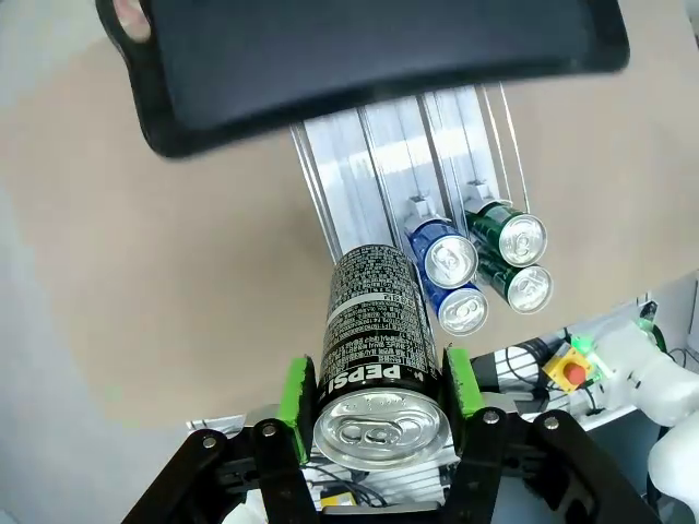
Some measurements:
> How wide is the blue can at x=448, y=257 where the fingers would close on it, in cm? Reply in plain English.
That'd be about 4.8cm.
> distance from camera to the blue can at x=448, y=257, in cm? Reply in plain English.
The camera is 35.9cm from the blue can at x=448, y=257.
